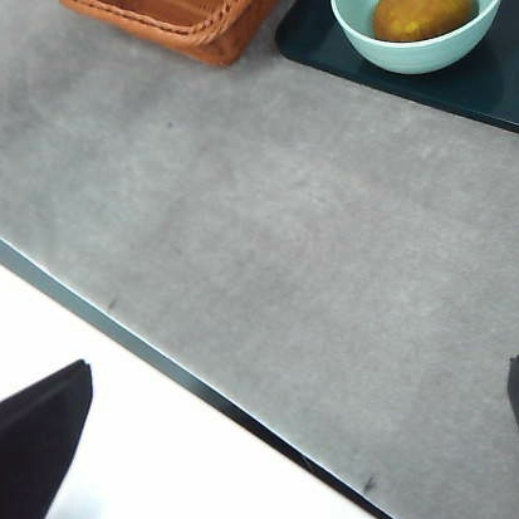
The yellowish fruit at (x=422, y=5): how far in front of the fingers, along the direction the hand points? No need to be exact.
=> ~13 inches
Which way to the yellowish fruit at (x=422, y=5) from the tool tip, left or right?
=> right
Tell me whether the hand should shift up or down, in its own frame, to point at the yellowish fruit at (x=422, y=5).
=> up
